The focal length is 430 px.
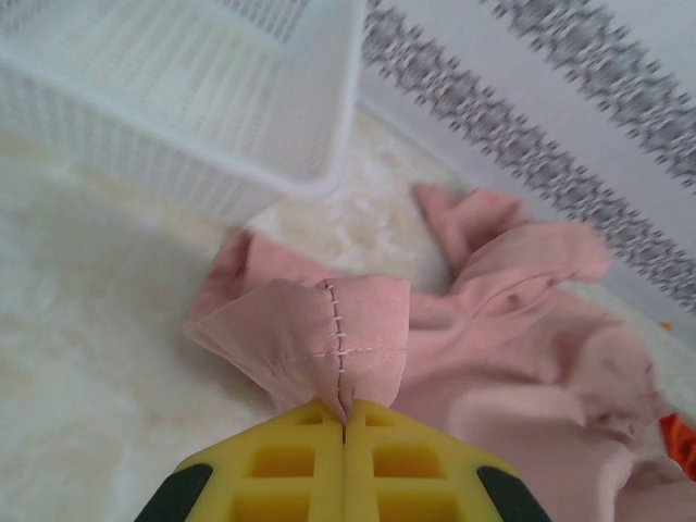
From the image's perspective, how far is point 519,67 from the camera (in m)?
0.510

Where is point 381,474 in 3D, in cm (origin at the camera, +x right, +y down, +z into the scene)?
(0.7, 3.5, 7.1)

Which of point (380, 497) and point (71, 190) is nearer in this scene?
point (380, 497)

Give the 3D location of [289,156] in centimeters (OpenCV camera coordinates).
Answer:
(-4.1, -8.8, 34.6)

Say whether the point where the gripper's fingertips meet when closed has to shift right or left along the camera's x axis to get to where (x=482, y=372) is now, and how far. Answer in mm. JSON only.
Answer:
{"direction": "right", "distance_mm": 120}

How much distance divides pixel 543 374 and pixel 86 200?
401 millimetres

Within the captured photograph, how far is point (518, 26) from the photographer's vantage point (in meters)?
0.479

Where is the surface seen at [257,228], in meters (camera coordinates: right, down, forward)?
(-0.070, -0.030, 0.360)

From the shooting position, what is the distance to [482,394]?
326 mm

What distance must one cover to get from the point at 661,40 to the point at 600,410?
402 millimetres

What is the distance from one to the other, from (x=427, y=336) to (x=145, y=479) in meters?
0.213

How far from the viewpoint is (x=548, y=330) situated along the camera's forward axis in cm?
42.2

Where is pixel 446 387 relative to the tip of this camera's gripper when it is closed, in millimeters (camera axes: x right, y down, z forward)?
(81, 61, 236)

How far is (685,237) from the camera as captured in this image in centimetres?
63.8

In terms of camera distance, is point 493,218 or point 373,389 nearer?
point 373,389

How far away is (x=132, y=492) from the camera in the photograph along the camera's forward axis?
0.742ft

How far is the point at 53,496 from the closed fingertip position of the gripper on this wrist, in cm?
20.0

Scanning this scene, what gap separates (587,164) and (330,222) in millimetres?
402

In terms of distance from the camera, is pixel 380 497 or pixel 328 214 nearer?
pixel 380 497

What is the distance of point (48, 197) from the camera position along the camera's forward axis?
0.915 feet

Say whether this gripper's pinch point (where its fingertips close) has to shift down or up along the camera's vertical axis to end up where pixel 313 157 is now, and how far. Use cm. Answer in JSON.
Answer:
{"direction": "up", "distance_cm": 11.1}

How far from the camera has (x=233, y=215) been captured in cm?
31.9

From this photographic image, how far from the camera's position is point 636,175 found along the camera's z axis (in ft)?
1.906

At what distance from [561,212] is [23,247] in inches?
26.06

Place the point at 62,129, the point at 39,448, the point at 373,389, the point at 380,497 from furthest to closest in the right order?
the point at 62,129 → the point at 39,448 → the point at 373,389 → the point at 380,497

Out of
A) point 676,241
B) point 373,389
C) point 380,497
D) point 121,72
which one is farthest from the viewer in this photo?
point 676,241

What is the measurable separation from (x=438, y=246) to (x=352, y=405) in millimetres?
423
